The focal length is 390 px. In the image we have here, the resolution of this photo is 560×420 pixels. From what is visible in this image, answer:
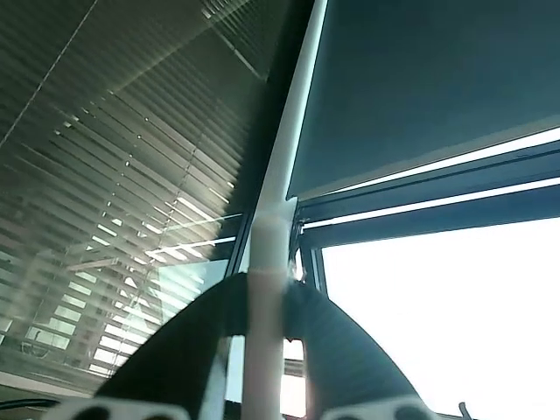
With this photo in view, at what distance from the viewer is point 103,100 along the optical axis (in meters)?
0.742

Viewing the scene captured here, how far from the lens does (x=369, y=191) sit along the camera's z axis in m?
0.973

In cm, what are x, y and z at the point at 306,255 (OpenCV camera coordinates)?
(4.5, 12.4, 107.5)

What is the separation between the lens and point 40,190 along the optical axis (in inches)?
25.79

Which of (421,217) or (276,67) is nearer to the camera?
(421,217)

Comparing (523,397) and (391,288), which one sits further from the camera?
(391,288)

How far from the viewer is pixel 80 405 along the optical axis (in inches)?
2.77

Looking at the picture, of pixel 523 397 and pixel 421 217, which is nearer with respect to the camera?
pixel 523 397

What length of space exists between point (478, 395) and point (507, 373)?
7.7 cm

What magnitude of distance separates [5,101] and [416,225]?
81.8 cm

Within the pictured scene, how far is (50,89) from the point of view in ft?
2.217

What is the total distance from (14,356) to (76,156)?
0.339 meters

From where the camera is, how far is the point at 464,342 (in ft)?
2.699

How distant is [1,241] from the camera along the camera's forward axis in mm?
610

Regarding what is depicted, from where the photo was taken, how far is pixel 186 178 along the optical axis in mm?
856

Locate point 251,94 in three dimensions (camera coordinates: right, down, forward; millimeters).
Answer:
(-100, -301, 1022)

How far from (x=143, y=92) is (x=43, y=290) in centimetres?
41.5

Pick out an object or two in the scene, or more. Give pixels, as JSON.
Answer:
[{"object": "white pen", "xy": [295, 131]}]
